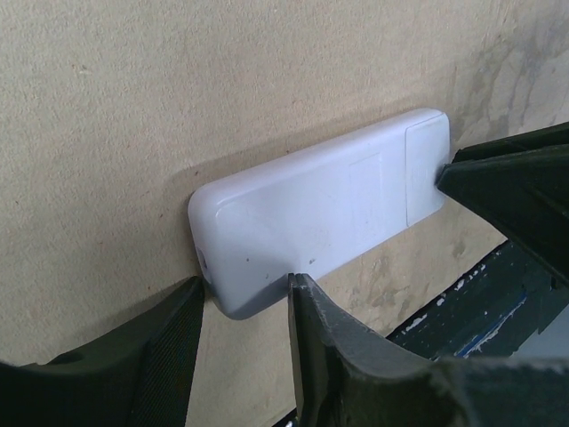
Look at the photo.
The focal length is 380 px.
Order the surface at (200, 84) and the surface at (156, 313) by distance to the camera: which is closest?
the surface at (156, 313)
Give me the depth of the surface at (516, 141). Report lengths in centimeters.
17.9 cm
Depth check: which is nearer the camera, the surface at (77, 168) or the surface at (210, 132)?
the surface at (77, 168)
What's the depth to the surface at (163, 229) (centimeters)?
13.6 cm
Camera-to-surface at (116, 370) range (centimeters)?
6.2 cm
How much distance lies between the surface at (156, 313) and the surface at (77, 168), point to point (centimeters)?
5.3 cm
